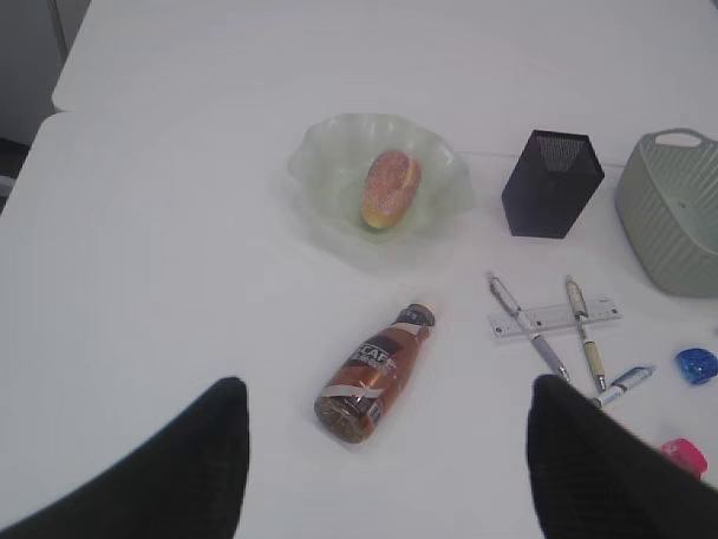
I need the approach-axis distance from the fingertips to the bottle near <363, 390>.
The along-axis distance from the fingertips to the bottle near <363, 390> works out to 32.4 cm.
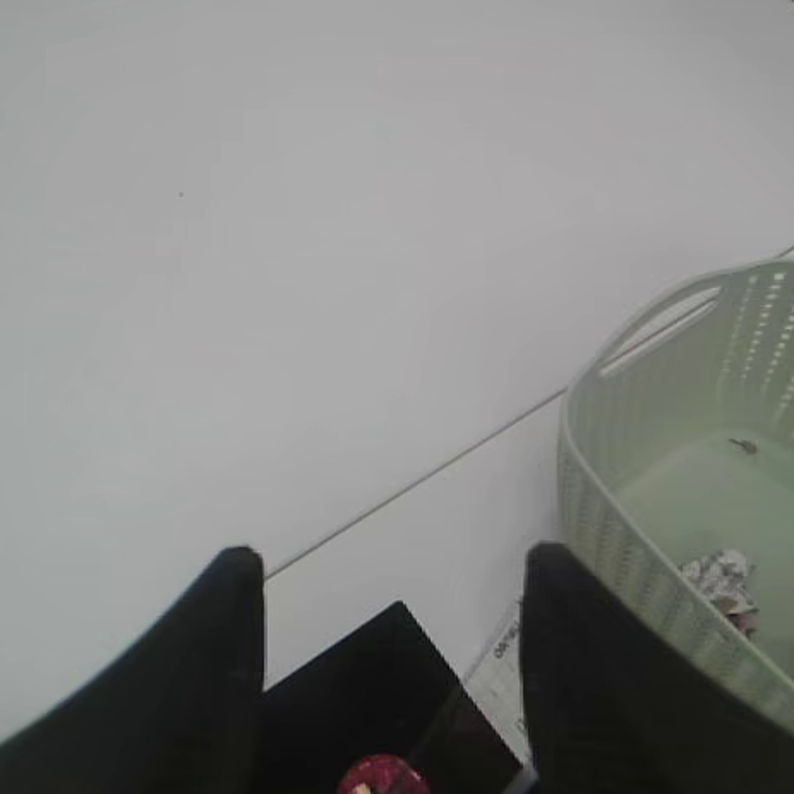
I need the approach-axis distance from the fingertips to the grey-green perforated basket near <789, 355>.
The along-axis distance from the fingertips to the grey-green perforated basket near <789, 355> works out to 24.9 cm.
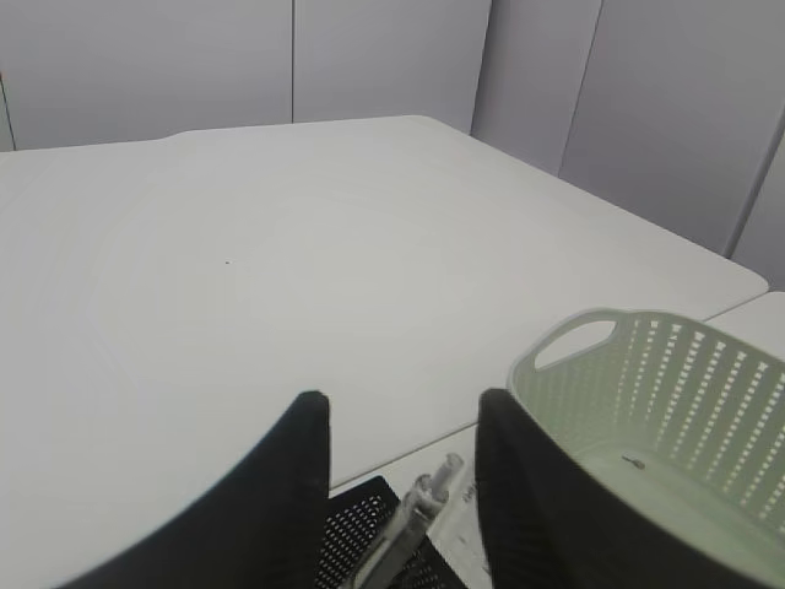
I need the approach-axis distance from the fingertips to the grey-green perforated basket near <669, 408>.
The along-axis distance from the fingertips to the grey-green perforated basket near <669, 408> works out to 20.7 cm.
